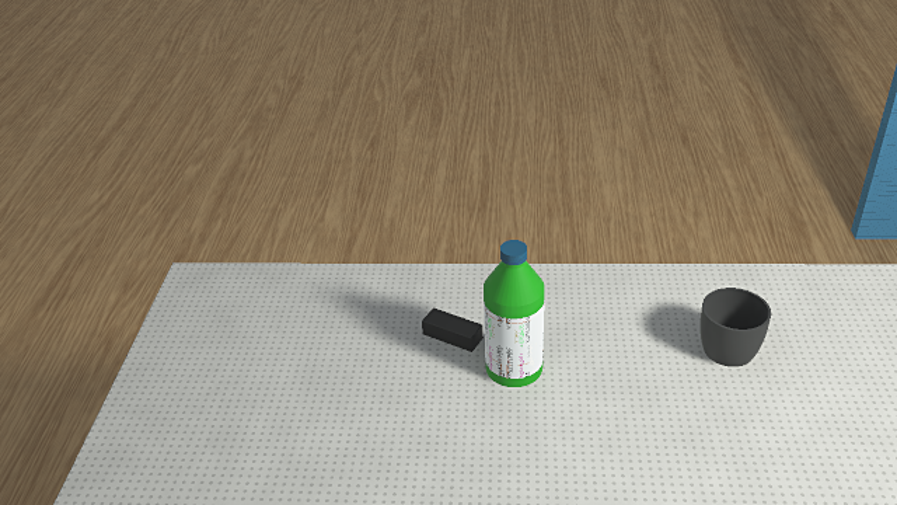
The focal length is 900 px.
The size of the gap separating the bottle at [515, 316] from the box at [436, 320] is 0.9 inches.
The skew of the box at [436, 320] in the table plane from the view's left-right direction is 30°.
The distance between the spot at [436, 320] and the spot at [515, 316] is 6.4 inches.
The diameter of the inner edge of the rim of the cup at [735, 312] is 2.9 inches.
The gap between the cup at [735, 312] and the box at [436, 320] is 10.5 inches.
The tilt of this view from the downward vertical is 53°.
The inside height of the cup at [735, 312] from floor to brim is 2.4 inches.
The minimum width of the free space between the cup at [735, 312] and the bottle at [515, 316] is 7.6 inches.
